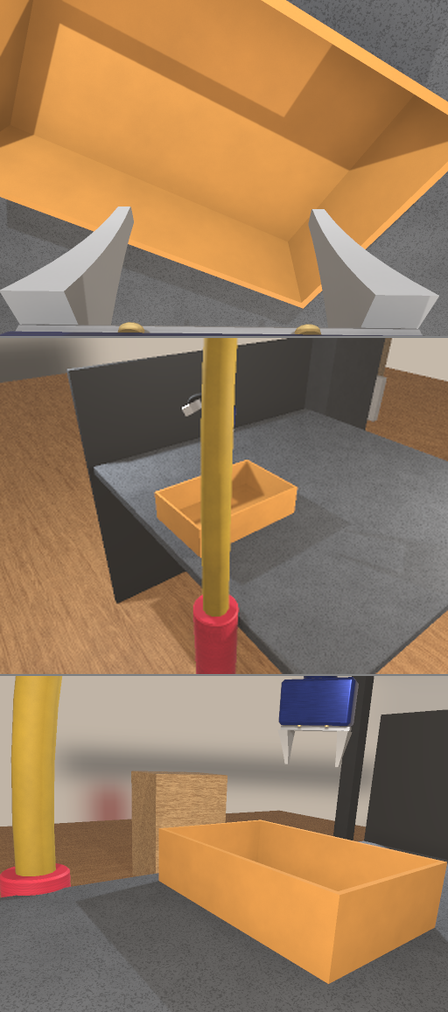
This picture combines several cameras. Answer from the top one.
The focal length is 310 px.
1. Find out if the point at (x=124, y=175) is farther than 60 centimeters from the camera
no
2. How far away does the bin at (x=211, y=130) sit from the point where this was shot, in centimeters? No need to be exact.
around 29 centimeters
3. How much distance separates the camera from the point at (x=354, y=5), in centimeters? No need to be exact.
around 24 centimeters
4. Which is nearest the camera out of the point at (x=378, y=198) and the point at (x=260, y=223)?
the point at (x=378, y=198)
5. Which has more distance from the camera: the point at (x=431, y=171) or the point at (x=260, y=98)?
the point at (x=260, y=98)
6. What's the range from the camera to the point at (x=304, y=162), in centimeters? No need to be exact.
around 30 centimeters
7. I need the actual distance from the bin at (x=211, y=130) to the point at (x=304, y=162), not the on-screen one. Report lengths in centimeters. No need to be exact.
around 10 centimeters
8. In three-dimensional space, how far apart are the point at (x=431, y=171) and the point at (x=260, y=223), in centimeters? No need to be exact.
around 17 centimeters
